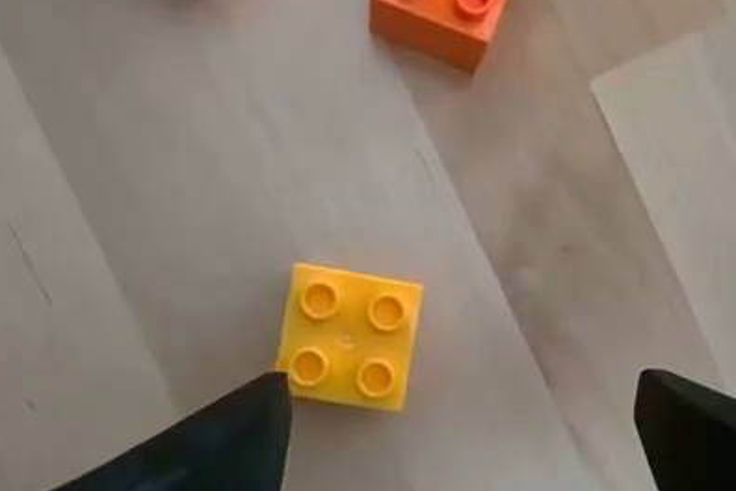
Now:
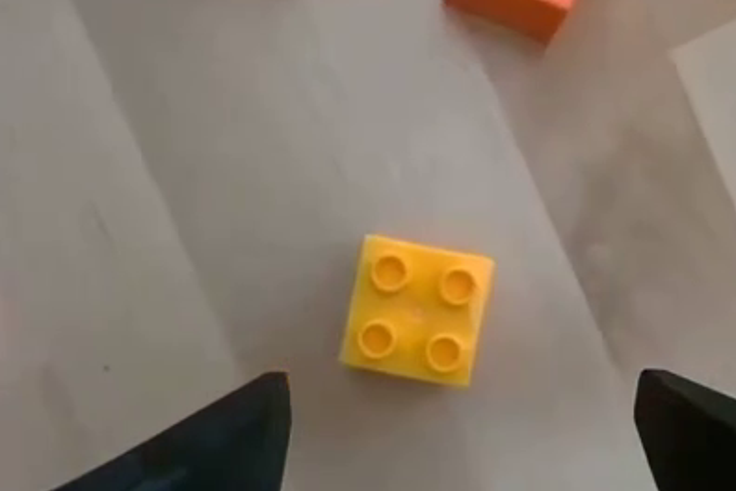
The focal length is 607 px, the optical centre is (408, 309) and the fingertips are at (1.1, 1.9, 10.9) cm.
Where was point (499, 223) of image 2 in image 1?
[429, 248]
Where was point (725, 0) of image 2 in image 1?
[639, 33]
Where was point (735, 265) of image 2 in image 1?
[658, 285]
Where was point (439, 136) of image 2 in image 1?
[368, 163]
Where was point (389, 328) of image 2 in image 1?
[320, 355]
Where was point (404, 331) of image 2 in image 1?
[335, 358]
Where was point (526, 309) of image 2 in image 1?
[458, 332]
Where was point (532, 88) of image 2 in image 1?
[458, 116]
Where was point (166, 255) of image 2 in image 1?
[94, 286]
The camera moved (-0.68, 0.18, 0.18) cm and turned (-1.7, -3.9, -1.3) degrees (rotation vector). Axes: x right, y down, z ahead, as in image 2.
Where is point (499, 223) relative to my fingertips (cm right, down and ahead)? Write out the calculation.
Same point in image 1: (429, 248)
Lens distortion: small
Without the rotation = (429, 248) rotated by (1.7, 3.9, 1.3) degrees = (472, 230)
Parallax in x = 472 − 499 = -27 px
Pixels from centre = 472 − 408 = 64 px
Depth = (focal length × move right − pixels from centre × move ahead) / parallax = (607 × (-0.68) − 64 × 0.18) / (-27) = (-412.76 − 11.52) / (-27) = -424.28 / (-27) = 15.7 cm
Right of the camera = (x − centre x) × depth / focal length = (499 − 408) × 15.7 / 607 = 2.4 cm
Down from the camera = (y − centre y) × depth / focal length = (223 − 309) × 15.7 / 607 = -2.2 cm
Offset = (right, down, depth) − fingertips = (2.4, -2.2, 15.7) − (1.1, 1.9, 10.9) = (1.3, -4.1, 4.8) cm
Would the fingertips close on that exact spot? no
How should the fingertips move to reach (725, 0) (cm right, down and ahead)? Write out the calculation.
Same point in image 1: (639, 33)
Lens distortion: small
Without the rotation = (639, 33) rotated by (1.7, 3.9, 1.3) degrees = (698, 8)
Parallax in x = 698 − 725 = -27 px
Pixels from centre = 698 − 408 = 290 px
Depth = (focal length × move right − pixels from centre × move ahead) / parallax = (607 × (-0.68) − 290 × 0.18) / (-27) = (-412.76 − 52.2) / (-27) = -464.96 / (-27) = 17.2 cm
Right of the camera ≈ 9.1 cm
Down from the camera ≈ -8.9 cm
Offset = (right, down, depth) − fingertips = (9.1, -8.9, 17.2) − (1.1, 1.9, 10.9) = (8.0, -10.8, 6.3) cm
Would the fingertips close on that exact spot? no
